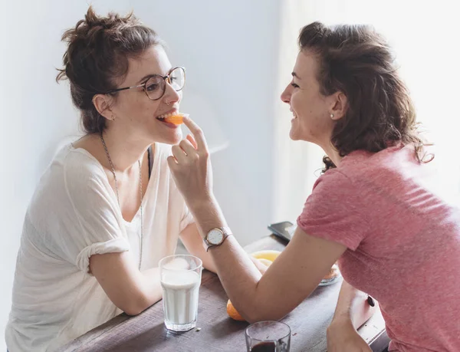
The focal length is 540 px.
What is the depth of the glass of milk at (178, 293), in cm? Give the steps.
Edge pixels: (179, 254), (185, 331)
Actual size ≈ 16.6 cm
Apparent size = √((185 - 179)² + (331 - 254)²) = 77 px
Distance from the camera = focal length · actual size / apparent size = 540 · 16.6 / 77 = 116.4 cm
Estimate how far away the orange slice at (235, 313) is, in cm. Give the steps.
Edge pixels: (228, 300), (243, 321)
Actual size ≈ 5.7 cm
Apparent size = √((243 - 228)² + (321 - 300)²) = 26 px
Distance from the camera = focal length · actual size / apparent size = 540 · 5.7 / 26 = 118.4 cm
